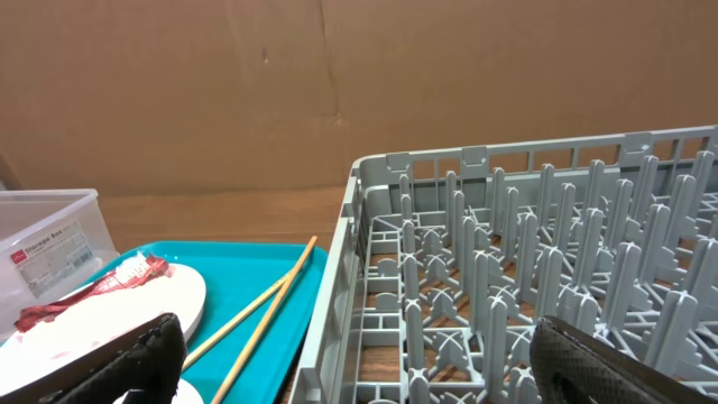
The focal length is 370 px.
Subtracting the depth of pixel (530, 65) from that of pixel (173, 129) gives 16 centimeters.
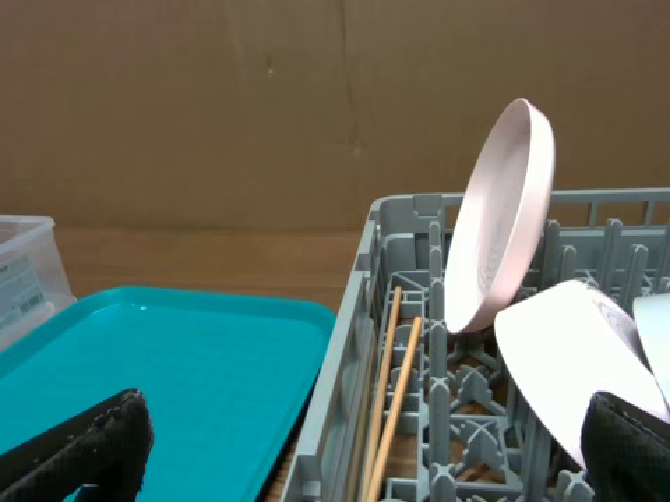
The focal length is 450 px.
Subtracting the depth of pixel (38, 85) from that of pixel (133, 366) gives -27 centimeters.
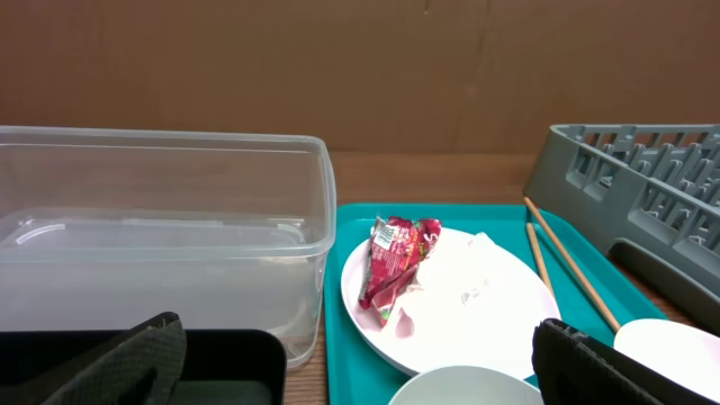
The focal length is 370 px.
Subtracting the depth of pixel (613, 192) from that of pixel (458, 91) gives 19 centimeters.
